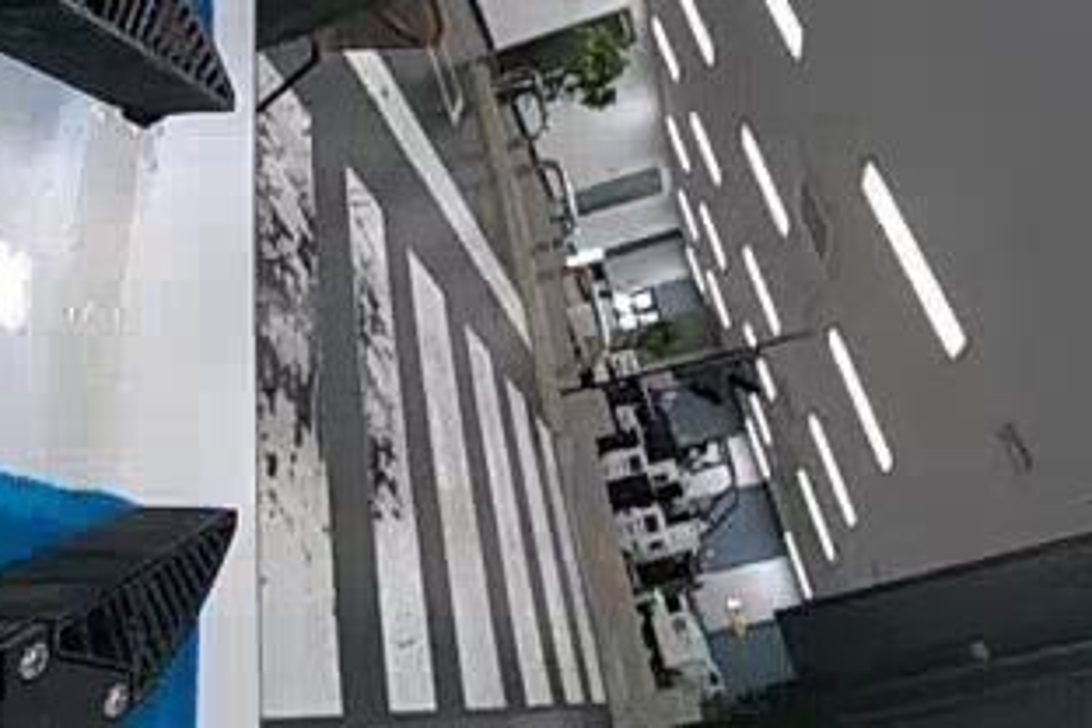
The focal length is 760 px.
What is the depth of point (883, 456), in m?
6.244
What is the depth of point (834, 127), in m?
5.130
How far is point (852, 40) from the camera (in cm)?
445.2
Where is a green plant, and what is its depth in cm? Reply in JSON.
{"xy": [582, 82], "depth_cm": 812.1}
